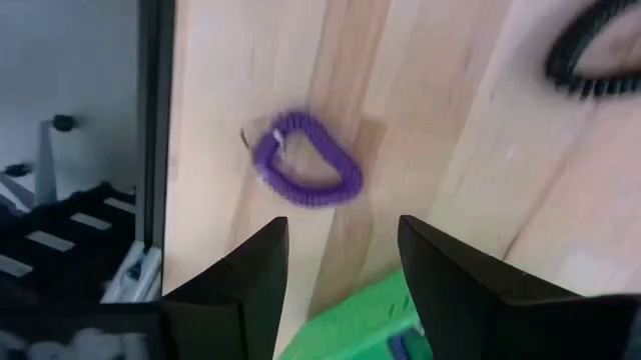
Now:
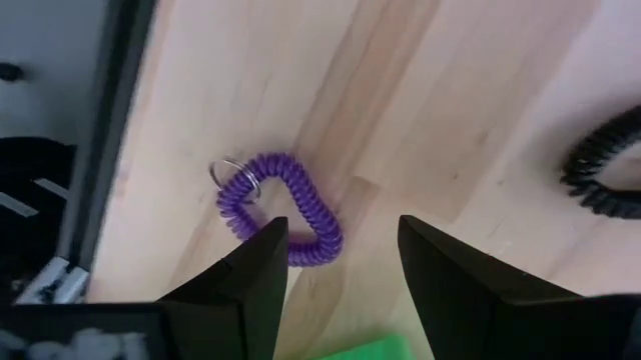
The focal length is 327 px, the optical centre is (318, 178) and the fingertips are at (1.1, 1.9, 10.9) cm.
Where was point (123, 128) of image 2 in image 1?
[168, 118]
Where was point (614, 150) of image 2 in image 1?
[585, 40]
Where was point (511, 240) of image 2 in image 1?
[513, 149]
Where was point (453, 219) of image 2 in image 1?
[456, 138]
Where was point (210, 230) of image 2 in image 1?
[251, 192]
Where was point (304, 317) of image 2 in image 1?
[345, 257]
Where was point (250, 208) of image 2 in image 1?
[280, 163]
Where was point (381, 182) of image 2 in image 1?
[386, 120]
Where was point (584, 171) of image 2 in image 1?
[564, 65]
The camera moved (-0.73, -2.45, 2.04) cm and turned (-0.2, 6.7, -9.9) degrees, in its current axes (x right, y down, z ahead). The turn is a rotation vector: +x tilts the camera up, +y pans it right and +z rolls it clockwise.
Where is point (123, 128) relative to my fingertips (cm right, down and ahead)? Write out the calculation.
In image 1: (168, 118)
Lens distortion: small
With the camera's turn undone = (168, 118) rotated by (0.2, -6.7, 9.9) degrees = (133, 83)
Disparity in y = 83 - 128 = -45 px
Pixels from centre = 83 - 178 = -95 px
Depth = (focal length * move down - pixels from centre * move ahead) / disparity = (327 * (-2.45) - (-95) * 2.04) / (-45) = (-801.15 - (-193.8)) / (-45) = -607.35 / (-45) = 13.5 cm
Right of the camera ≈ -8.2 cm
Down from the camera ≈ -2.1 cm
Offset = (right, down, depth) - fingertips = (-8.2, -2.1, 13.5) - (1.1, 1.9, 10.9) = (-9.3, -4.0, 2.6) cm
Between the fingers? no
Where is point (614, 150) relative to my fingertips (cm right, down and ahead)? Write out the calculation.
In image 1: (585, 40)
Lens distortion: small
With the camera's turn undone = (585, 40) rotated by (0.2, -6.7, 9.9) degrees = (544, 91)
Disparity in x = 544 - 614 = -70 px
Pixels from centre = 544 - 318 = 226 px
Depth = (focal length * move right - pixels from centre * move ahead) / disparity = (327 * (-0.73) - 226 * 2.04) / (-70) = (-238.71 - 461.04) / (-70) = -699.75 / (-70) = 10.0 cm
Right of the camera ≈ 9.2 cm
Down from the camera ≈ -0.9 cm
Offset = (right, down, depth) - fingertips = (9.2, -0.9, 10.0) - (1.1, 1.9, 10.9) = (8.1, -2.8, -0.9) cm
Between the fingers? no
